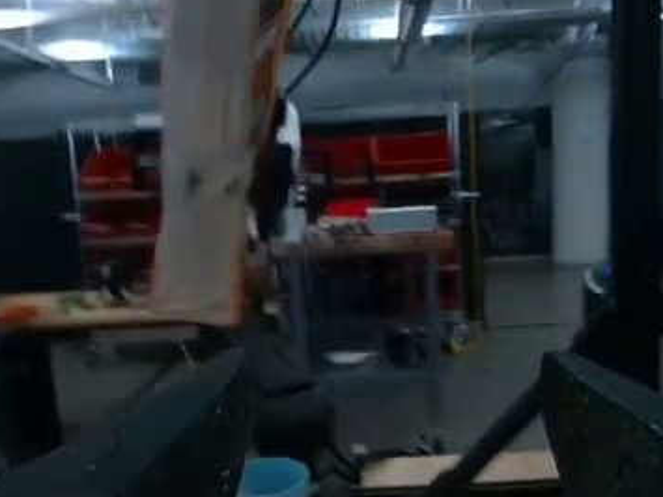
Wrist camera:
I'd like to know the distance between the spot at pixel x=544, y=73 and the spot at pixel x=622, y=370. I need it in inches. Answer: Around 192.5 inches, point to point.
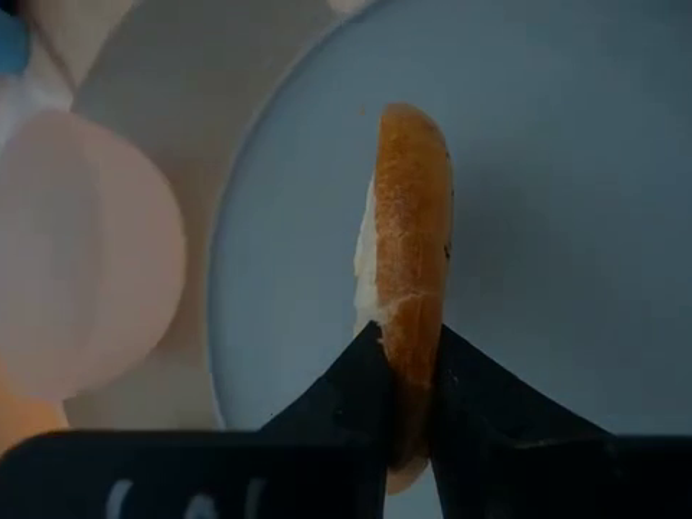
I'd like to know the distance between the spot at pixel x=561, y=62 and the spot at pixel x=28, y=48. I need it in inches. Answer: Around 19.9 inches, point to point.
